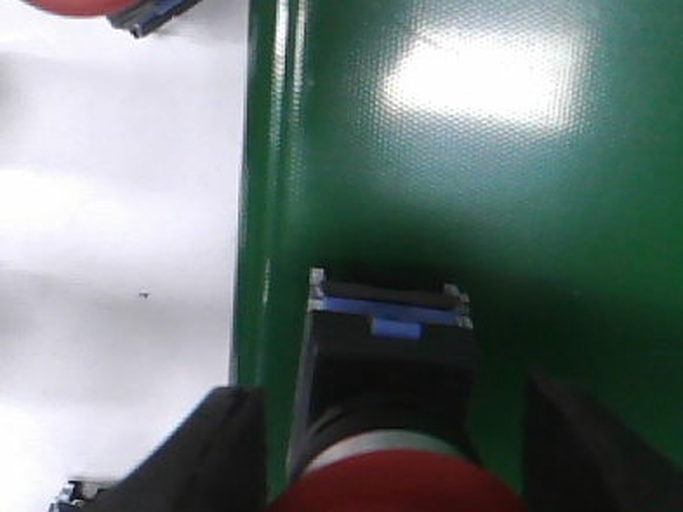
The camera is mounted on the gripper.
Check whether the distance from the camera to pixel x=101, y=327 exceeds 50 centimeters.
No.
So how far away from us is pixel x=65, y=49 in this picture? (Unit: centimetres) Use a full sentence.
Pixel x=65, y=49 appears at a camera distance of 23.4 centimeters.
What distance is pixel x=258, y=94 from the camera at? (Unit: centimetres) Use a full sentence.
The distance between the lens and pixel x=258, y=94 is 17.3 centimeters.
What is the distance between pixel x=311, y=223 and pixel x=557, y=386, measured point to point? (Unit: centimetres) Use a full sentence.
The 3D distance between pixel x=311, y=223 and pixel x=557, y=386 comes to 6.8 centimeters.
